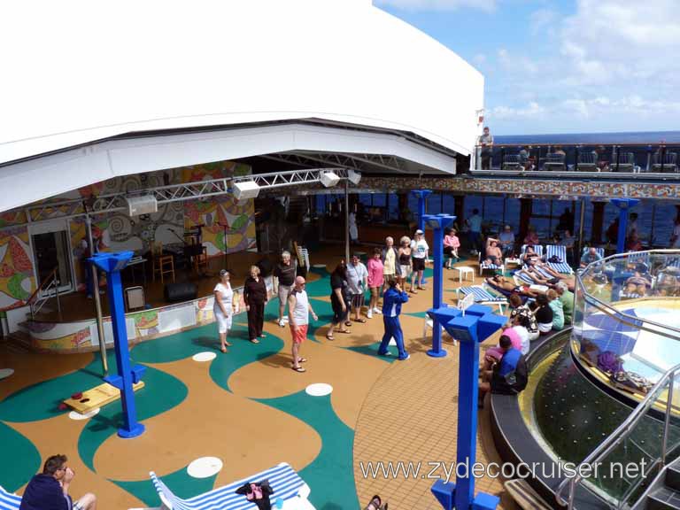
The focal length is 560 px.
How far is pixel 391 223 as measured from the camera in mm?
21500

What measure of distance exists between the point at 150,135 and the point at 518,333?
269 inches

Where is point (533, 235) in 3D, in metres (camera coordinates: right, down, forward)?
(6.12, -0.60, 17.72)

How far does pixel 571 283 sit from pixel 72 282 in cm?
1217

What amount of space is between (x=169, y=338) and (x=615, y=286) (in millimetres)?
8460

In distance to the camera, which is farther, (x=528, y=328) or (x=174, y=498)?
(x=528, y=328)

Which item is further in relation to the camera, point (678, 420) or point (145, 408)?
point (145, 408)

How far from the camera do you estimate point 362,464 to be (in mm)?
6840

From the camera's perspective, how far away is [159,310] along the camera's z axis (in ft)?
37.4

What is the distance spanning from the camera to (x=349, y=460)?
692 centimetres

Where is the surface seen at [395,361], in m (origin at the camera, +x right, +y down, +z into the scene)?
(0.97, 1.87, 9.81)

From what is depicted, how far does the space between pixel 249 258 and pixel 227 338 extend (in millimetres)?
6405

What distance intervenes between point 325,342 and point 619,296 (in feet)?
17.5

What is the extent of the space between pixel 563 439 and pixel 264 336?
618cm

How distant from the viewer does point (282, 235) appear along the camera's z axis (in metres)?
19.7

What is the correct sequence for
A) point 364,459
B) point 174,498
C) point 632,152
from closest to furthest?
1. point 174,498
2. point 364,459
3. point 632,152

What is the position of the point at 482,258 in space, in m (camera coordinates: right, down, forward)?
(4.41, 0.12, 17.25)

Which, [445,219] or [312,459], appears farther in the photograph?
[445,219]

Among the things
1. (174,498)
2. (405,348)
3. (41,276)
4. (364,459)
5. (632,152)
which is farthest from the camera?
(632,152)

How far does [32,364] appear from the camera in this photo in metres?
10.2

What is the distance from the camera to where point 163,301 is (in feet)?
41.1

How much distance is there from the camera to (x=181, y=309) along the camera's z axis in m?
11.7

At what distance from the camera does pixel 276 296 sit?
14156 millimetres
